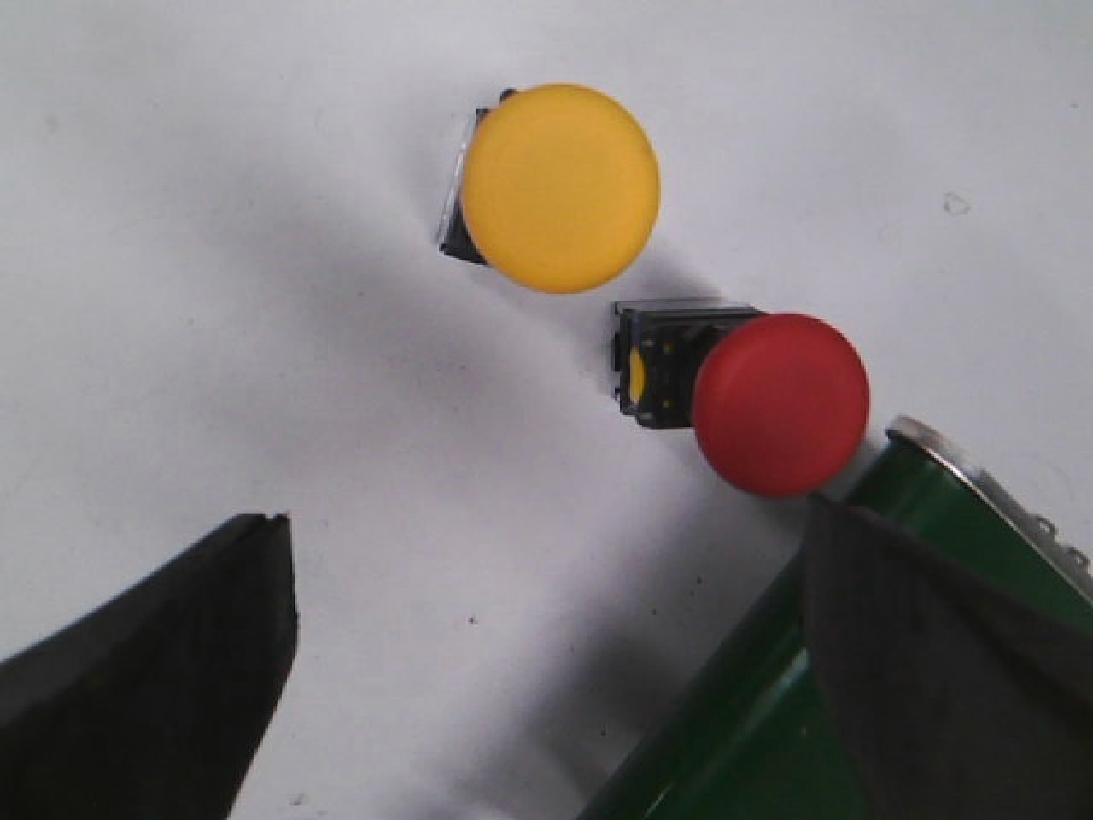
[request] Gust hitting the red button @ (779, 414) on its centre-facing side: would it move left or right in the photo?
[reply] right
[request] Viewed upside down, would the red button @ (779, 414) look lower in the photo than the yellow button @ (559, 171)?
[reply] no
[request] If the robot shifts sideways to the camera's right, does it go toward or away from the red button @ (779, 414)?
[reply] toward
